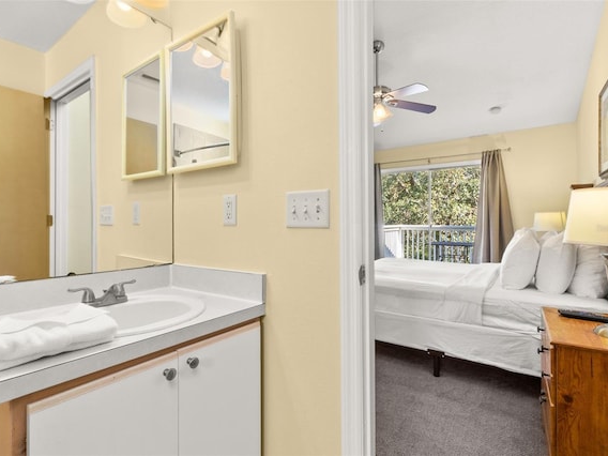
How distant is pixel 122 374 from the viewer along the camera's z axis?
78 centimetres

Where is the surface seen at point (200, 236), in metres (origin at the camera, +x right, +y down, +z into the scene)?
(-0.43, 0.03, 1.38)

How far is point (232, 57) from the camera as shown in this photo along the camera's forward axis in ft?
3.98

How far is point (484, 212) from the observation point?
508cm

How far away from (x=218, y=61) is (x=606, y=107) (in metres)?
2.77

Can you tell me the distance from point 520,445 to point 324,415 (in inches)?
49.7

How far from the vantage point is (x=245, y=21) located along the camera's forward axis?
1.23 metres

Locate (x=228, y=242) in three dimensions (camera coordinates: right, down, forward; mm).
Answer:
(-293, 56, 1279)

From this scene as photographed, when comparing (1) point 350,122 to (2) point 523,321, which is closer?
(1) point 350,122

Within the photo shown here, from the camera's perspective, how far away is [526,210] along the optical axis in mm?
4857

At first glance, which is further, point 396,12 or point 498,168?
point 498,168

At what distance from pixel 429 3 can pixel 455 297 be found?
6.52ft

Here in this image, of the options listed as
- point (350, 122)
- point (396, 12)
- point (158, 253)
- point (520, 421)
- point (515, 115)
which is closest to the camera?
point (350, 122)

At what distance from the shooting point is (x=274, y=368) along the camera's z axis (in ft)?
3.83

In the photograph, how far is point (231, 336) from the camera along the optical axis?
1.06 meters

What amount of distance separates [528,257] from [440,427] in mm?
1282

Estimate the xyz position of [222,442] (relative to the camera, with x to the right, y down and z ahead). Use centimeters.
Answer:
(-25, 66, 101)

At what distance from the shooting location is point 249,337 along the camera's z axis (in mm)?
1128

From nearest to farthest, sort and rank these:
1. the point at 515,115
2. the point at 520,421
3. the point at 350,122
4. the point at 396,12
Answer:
the point at 350,122 → the point at 520,421 → the point at 396,12 → the point at 515,115

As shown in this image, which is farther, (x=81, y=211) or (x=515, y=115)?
(x=515, y=115)

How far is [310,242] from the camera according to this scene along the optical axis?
1.08 meters

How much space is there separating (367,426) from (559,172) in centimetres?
499

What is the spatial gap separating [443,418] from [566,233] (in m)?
1.17
